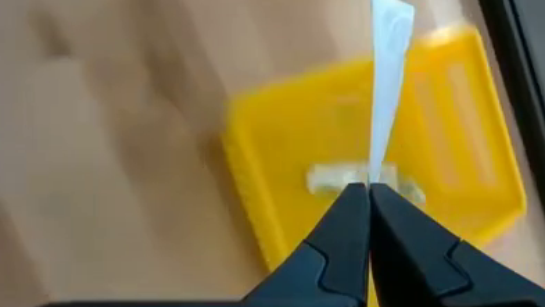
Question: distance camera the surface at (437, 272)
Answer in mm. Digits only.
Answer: 63

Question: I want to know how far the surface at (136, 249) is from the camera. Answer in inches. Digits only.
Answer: 8.3

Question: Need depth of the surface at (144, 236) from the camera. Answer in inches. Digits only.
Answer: 8.3

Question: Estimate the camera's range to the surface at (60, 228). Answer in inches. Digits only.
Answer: 7.8

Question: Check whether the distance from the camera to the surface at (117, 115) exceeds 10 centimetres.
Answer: Yes

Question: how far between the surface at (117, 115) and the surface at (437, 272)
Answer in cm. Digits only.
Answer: 17.4

